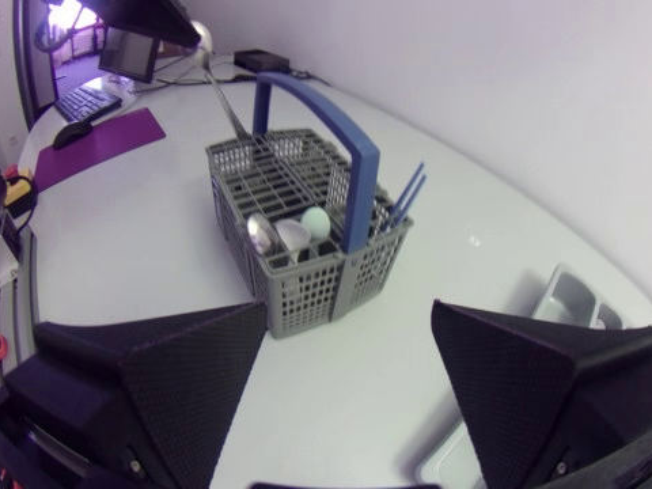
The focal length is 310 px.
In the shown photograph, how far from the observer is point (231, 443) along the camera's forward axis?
23.0cm

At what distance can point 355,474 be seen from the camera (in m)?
0.221

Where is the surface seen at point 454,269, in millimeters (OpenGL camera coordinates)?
(180, -37, -409)

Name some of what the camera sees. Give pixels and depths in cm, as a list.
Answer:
- shiny spoon [261,234]: 22.9 cm

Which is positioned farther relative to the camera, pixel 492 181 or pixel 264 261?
pixel 492 181

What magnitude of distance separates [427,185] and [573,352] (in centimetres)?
55.1

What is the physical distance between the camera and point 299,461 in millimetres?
227

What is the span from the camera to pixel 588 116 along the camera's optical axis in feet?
1.327

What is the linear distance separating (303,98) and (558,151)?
1.882ft

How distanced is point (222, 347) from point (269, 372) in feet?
0.766

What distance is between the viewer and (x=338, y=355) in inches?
12.16

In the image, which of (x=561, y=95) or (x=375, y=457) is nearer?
(x=375, y=457)

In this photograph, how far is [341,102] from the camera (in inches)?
32.35

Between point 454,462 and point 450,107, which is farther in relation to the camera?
point 450,107

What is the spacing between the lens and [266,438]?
0.239m

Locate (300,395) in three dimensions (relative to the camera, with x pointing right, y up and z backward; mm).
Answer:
(-27, -146, -273)

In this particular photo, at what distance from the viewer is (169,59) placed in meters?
1.130

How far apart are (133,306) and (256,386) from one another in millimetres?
177
